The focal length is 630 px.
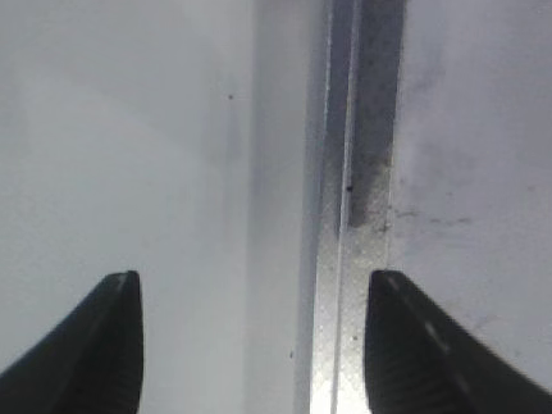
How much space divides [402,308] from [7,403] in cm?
5.9

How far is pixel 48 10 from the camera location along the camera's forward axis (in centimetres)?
14.4

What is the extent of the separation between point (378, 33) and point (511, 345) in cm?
8.5

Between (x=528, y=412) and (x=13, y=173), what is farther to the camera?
(x=13, y=173)

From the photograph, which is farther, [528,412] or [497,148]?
[497,148]

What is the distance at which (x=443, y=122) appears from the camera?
0.493ft

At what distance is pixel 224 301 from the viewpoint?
166 mm

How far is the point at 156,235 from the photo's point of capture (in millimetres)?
161

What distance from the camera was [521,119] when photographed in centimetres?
15.0

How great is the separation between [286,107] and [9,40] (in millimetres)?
68

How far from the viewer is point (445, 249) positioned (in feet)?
0.524

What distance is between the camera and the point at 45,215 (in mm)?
160

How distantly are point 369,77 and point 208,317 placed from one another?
0.074m

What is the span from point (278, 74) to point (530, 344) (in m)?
0.093

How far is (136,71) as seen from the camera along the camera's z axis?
0.148 m

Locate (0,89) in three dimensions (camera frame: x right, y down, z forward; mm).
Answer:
(-67, -29, 150)

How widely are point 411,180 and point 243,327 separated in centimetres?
5.8

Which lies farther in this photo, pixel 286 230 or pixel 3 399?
pixel 286 230

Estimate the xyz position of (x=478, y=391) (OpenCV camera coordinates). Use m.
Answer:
(0.025, 0.022, 0.082)

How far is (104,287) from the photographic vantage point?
10.9 centimetres

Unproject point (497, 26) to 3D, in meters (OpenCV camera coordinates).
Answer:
(0.050, -0.041, 0.143)
